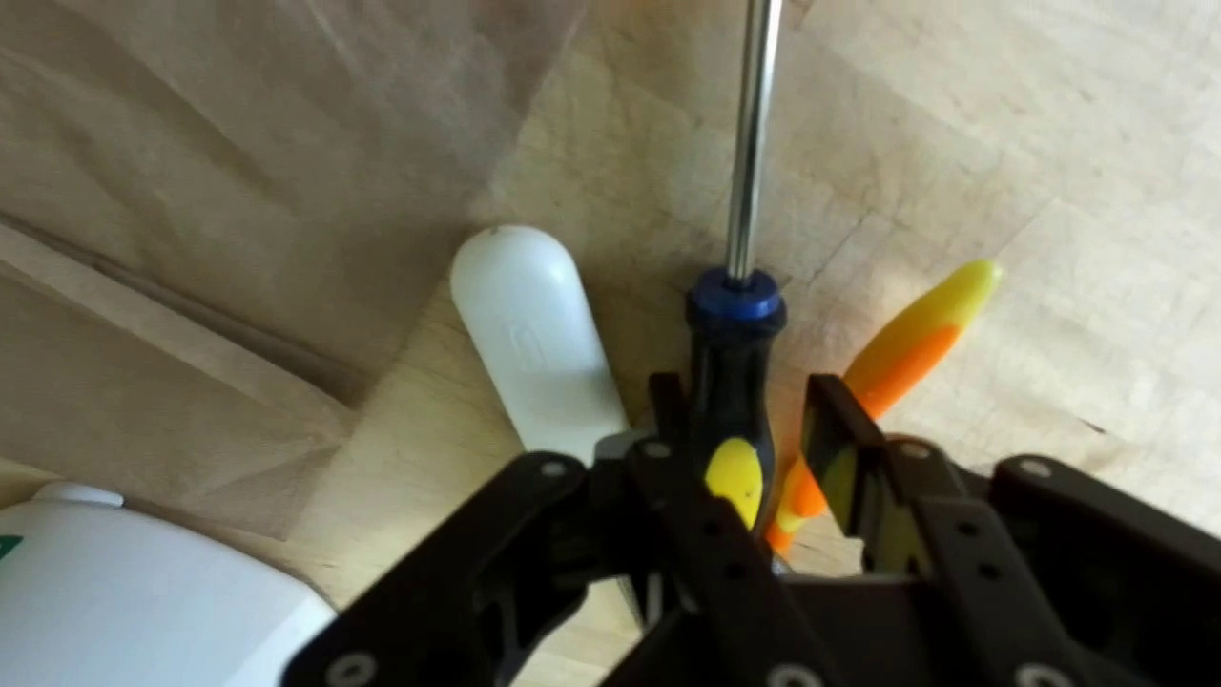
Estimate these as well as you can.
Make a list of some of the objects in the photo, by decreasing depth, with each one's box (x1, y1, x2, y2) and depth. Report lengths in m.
- brown paper bag: [0, 225, 352, 536]; 0.186 m
- white plastic bottle: [0, 483, 335, 687]; 0.186 m
- white plastic handle: [450, 226, 629, 465]; 0.155 m
- screwdriver: [686, 0, 787, 529]; 0.154 m
- brown paper bag: [0, 0, 588, 383]; 0.151 m
- orange and yellow knife: [765, 260, 1001, 555]; 0.151 m

